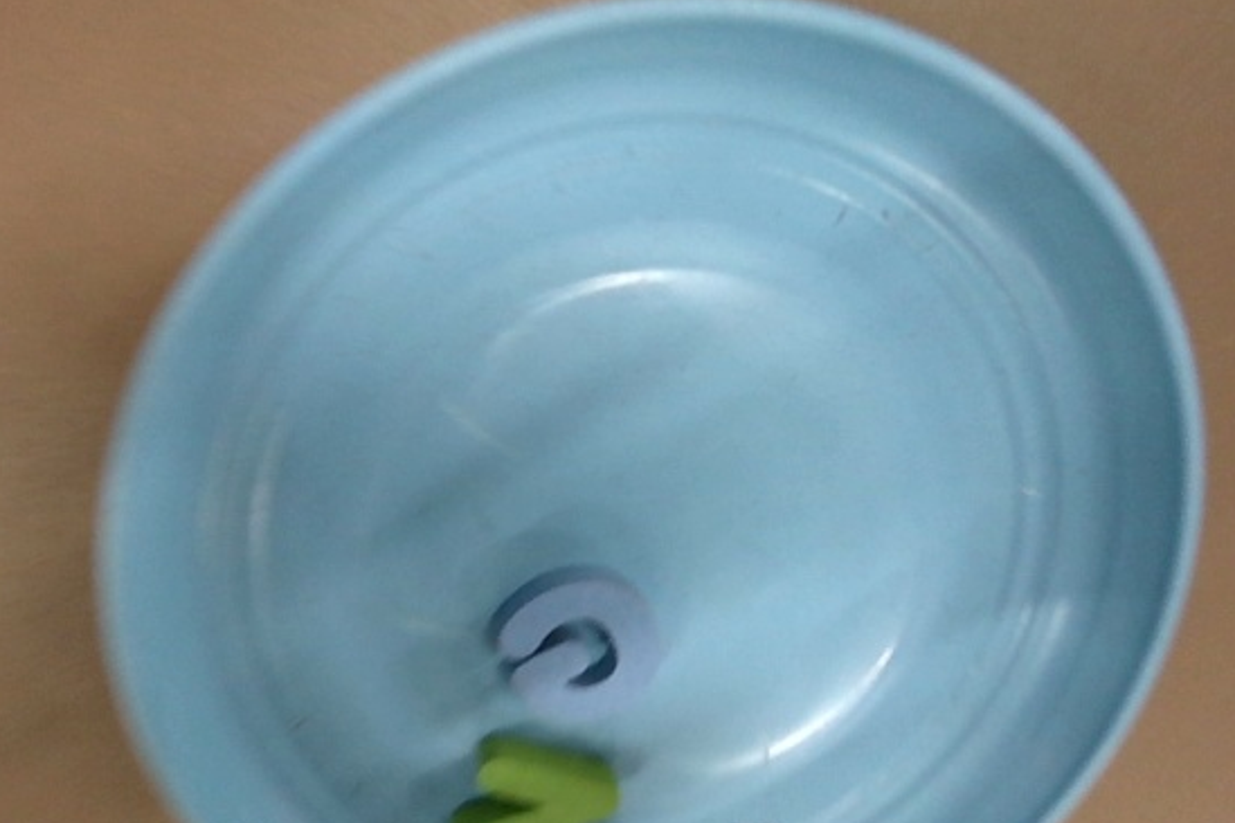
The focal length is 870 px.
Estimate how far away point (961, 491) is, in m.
0.17
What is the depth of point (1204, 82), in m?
0.15
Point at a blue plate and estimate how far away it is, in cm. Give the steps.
Location: (718, 300)
Edges: (131, 722), (1170, 291)
Span in the image = sqrt((1170 - 131)^2 + (722 - 291)^2) = 1125 px
True span ≈ 20.2 cm
Depth = focal length * true span / span in the image = 870 * 20.2 / 1125 = 15.6 cm
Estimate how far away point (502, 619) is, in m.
0.17
